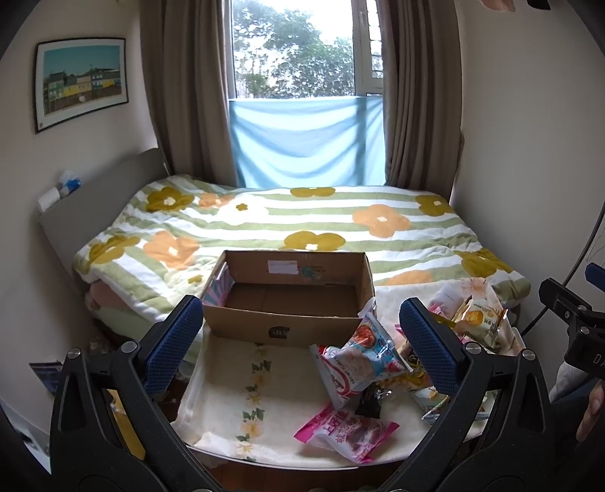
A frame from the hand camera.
is there a flowered green-striped blanket here
yes
